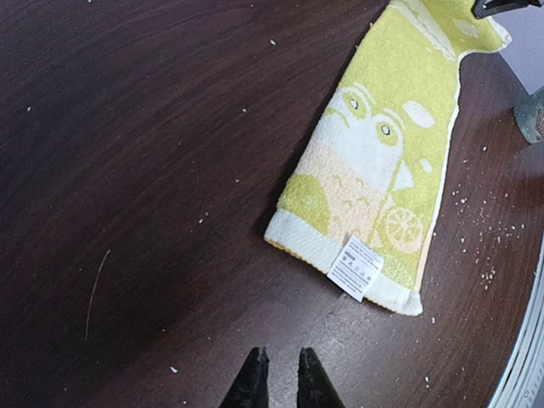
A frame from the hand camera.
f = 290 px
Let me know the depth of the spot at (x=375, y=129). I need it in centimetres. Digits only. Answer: 22
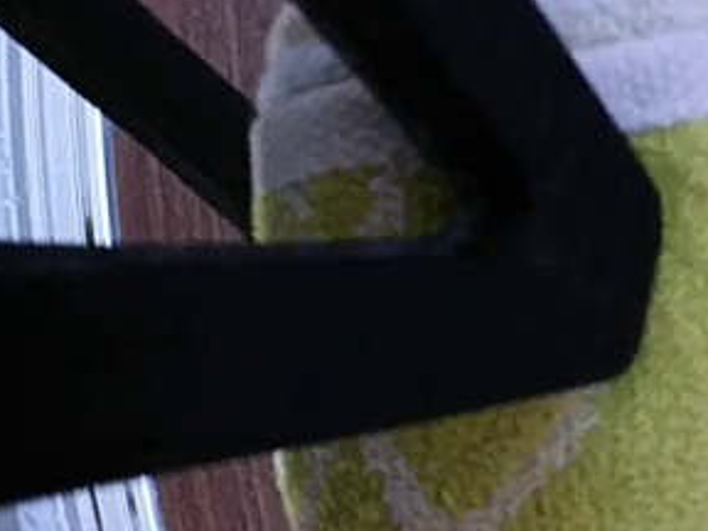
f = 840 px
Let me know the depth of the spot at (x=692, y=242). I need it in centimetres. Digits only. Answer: 6
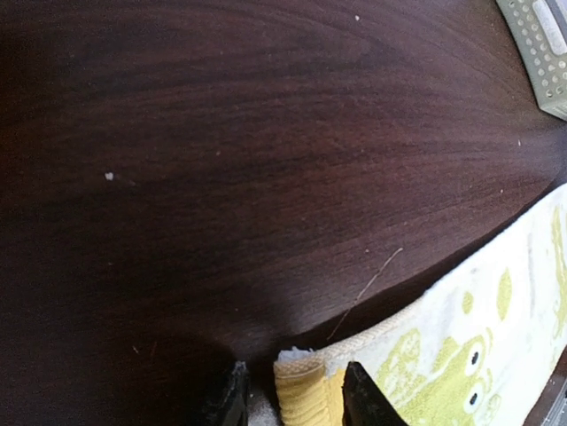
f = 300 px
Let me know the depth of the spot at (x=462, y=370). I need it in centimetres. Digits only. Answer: 15
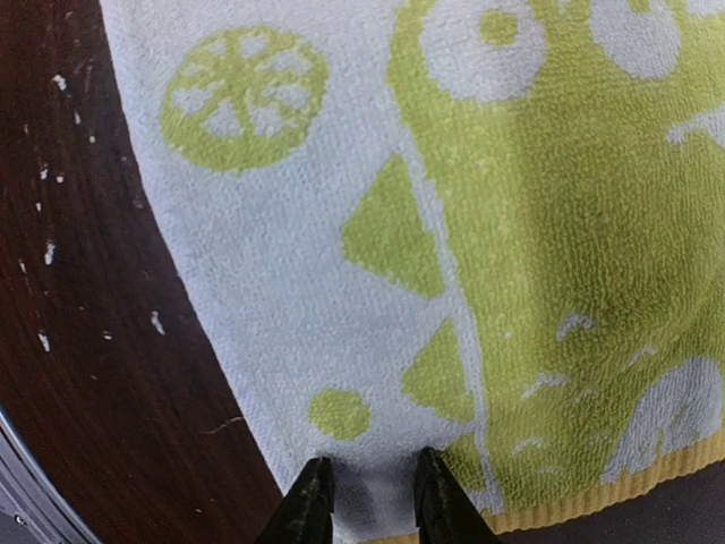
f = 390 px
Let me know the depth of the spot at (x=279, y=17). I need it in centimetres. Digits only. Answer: 6
